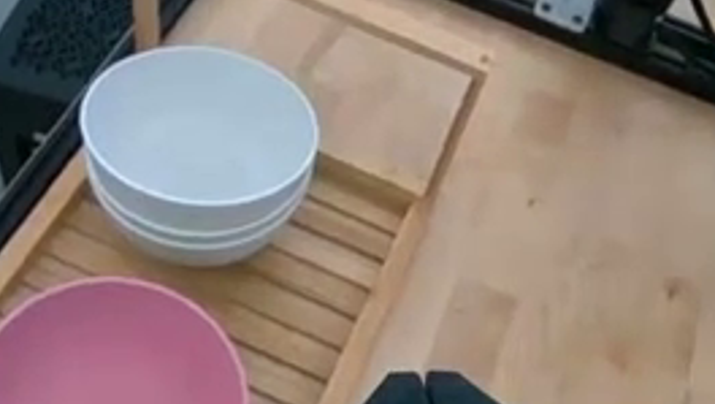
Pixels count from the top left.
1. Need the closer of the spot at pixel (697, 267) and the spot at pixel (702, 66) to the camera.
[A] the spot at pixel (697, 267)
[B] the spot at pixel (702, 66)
[A] the spot at pixel (697, 267)
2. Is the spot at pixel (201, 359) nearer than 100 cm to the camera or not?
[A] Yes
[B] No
[A] Yes
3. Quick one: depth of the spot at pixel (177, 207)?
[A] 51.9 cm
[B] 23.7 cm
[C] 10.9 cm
[A] 51.9 cm
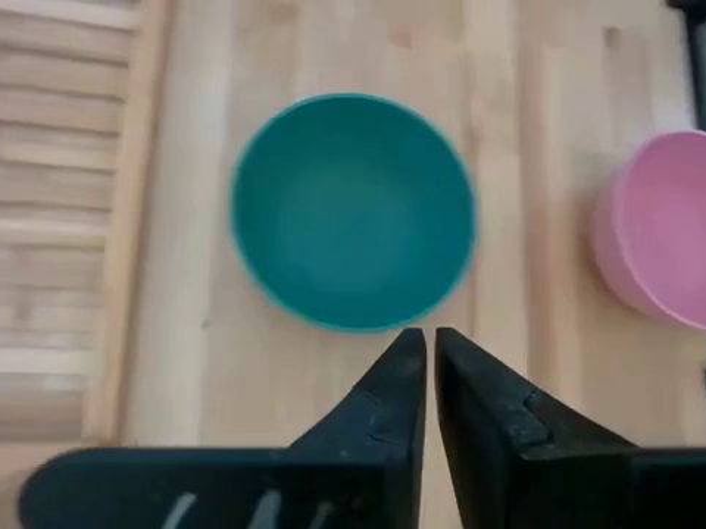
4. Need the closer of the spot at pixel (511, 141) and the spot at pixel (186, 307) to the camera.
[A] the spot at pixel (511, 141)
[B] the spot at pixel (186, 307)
[B] the spot at pixel (186, 307)
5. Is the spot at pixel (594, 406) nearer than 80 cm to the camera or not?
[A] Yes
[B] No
[A] Yes
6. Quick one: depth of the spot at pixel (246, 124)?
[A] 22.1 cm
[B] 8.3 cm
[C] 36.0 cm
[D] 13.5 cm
[C] 36.0 cm
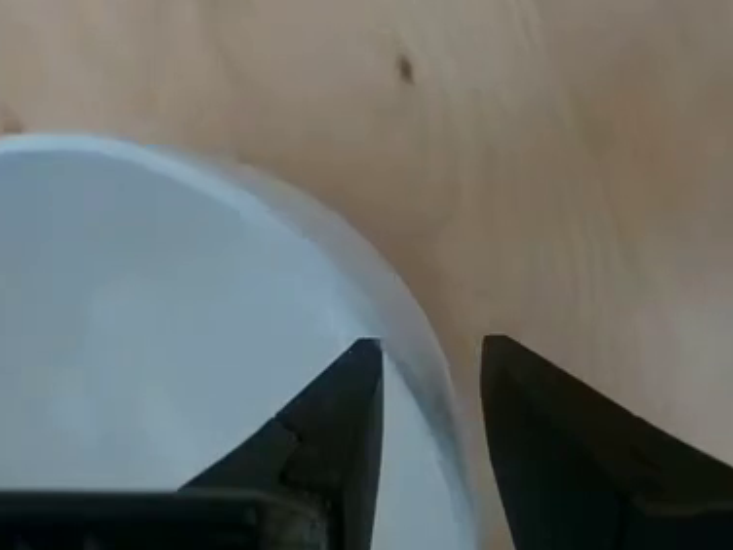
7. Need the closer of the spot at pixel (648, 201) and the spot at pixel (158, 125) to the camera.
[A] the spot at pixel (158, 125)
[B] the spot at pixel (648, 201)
[B] the spot at pixel (648, 201)
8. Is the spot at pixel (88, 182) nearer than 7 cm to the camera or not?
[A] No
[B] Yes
[A] No
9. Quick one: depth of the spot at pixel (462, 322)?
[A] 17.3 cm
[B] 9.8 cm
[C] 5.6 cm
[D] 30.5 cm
[A] 17.3 cm
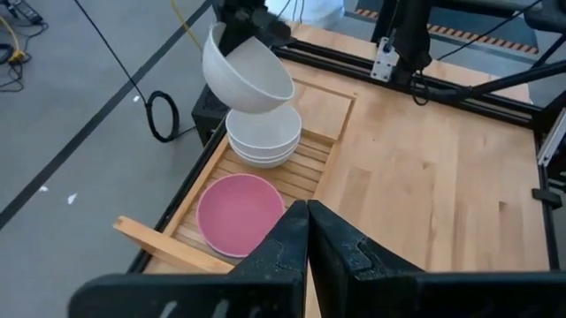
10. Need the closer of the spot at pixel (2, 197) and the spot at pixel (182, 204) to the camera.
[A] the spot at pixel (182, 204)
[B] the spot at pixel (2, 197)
[A] the spot at pixel (182, 204)
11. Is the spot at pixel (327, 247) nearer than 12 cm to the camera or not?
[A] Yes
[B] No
[A] Yes
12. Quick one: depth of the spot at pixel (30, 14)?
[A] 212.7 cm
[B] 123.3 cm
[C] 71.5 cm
[A] 212.7 cm
